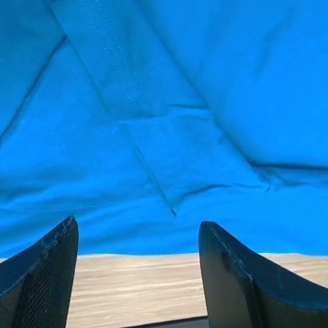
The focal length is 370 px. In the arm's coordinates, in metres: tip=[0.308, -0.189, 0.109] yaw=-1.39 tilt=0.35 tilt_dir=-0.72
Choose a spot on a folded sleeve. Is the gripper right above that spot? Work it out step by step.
Folded sleeve: pixel (158, 131)
Going straight down, the gripper lands at: (98, 115)
Gap right in the picture ≈ 0.037 m
Gap up in the picture ≈ -0.015 m
Picture right, in the arm's axes = (cos(yaw), sin(yaw)) = (cos(-1.39), sin(-1.39)) = (0.180, -0.984)
Picture up, in the arm's axes = (-sin(yaw), cos(yaw)) = (0.984, 0.180)
Move = gap right × picture right + gap up × picture up = 0.037 × (0.180, -0.984) + (-0.015) × (0.984, 0.180) = (-0.008, -0.039) m
New position = tip + move = (0.308, -0.189) + (-0.008, -0.039) = (0.300, -0.228) m
Distance to move = √((-0.008)² + (-0.039)²) = 0.040 m
Lined up (within 0.02 m)? 0.040 ≥ 0.02, so no
